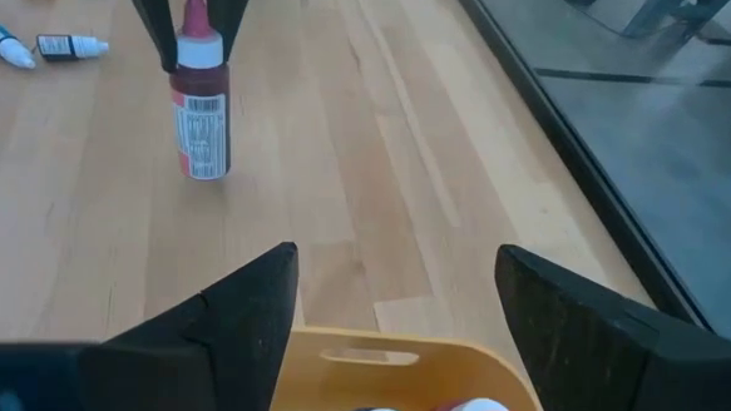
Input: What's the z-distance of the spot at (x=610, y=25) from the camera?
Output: 121.8 inches.
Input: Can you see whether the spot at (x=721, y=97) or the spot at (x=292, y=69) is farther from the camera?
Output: The spot at (x=721, y=97).
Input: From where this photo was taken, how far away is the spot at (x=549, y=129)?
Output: 17.7 inches.
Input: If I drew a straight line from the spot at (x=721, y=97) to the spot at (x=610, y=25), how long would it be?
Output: 36.1 inches.
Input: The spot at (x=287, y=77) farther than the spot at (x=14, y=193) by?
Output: 5.5 inches.
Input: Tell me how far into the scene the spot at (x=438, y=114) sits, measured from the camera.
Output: 16.6 inches.
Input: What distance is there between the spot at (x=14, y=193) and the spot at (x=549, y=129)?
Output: 18.7 inches.
